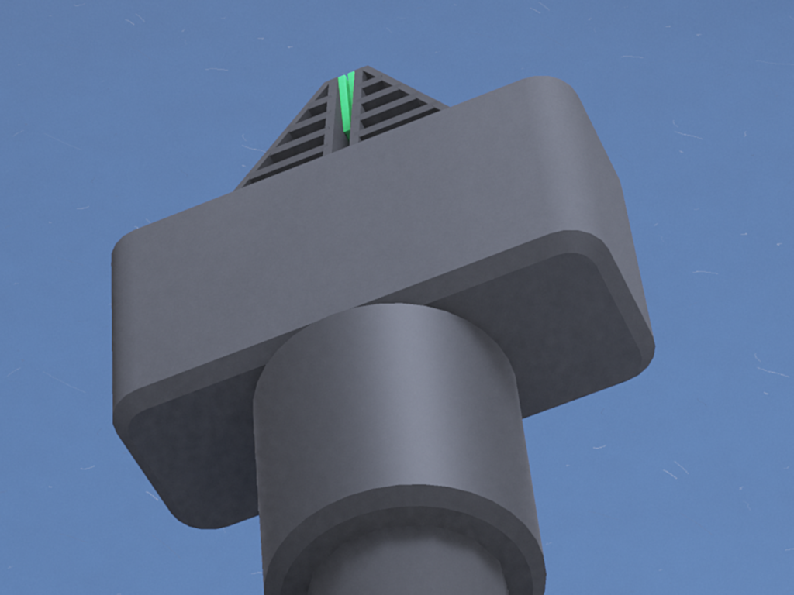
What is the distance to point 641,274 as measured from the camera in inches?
95.27

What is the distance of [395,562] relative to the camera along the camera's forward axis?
0.60m

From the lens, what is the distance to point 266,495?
2.076 feet

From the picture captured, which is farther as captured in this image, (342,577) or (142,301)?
(142,301)

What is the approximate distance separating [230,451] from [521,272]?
7.7 cm

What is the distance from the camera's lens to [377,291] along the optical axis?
2.159 ft

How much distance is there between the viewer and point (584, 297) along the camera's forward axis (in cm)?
65.6

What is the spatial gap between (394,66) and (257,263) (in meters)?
2.04

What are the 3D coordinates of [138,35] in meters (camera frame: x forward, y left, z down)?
(2.751, 0.227, -0.231)

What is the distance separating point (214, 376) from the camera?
0.66 metres

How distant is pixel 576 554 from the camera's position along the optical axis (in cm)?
211.1

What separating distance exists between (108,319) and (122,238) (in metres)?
1.65

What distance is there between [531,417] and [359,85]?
151.5cm

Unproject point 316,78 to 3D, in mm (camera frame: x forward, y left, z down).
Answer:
(2687, 69, -188)

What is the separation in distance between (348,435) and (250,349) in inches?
1.94

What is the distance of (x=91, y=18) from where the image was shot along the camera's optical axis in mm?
2777

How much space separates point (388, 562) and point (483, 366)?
60 mm

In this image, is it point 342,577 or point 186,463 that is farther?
point 186,463

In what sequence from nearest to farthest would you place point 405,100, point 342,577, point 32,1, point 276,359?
point 342,577, point 276,359, point 405,100, point 32,1

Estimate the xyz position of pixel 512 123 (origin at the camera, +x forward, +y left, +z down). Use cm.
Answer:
(68.0, -2.5, -3.8)

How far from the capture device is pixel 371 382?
631 mm

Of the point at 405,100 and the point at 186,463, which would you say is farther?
the point at 405,100

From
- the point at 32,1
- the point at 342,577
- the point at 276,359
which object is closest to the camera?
the point at 342,577
